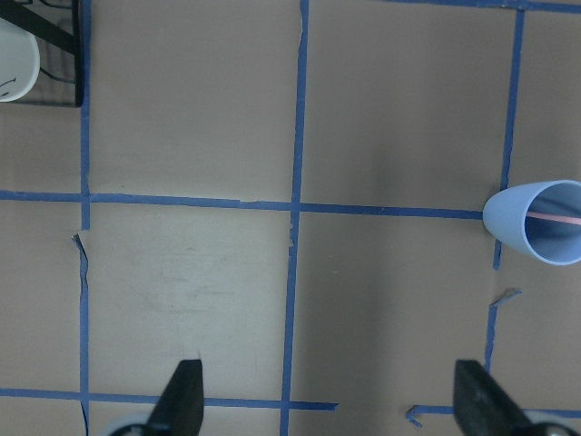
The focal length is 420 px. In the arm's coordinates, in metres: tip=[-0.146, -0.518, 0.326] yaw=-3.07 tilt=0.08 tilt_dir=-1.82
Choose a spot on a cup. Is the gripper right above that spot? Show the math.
Cup: pixel (536, 223)
Where the gripper would land: (299, 257)
Offset right in the picture: about 0.270 m
Offset up in the picture: about 0.035 m
Picture right, in the arm's axes = (cos(yaw), sin(yaw)) = (cos(-3.07), sin(-3.07)) = (-0.997, -0.072)
Picture up, in the arm's axes = (-sin(yaw), cos(yaw)) = (0.072, -0.997)
Move = offset right * picture right + offset up * picture up = 0.270 * (-0.997, -0.072) + 0.035 * (0.072, -0.997) = (-0.267, -0.054) m
Target = tip + move = (-0.146, -0.518) + (-0.267, -0.054) = (-0.413, -0.572) m
Length of the move = sqrt((-0.267)^2 + (-0.054)^2) = 0.272 m
Lined up (within 0.02 m)? 0.272 >= 0.02, so no
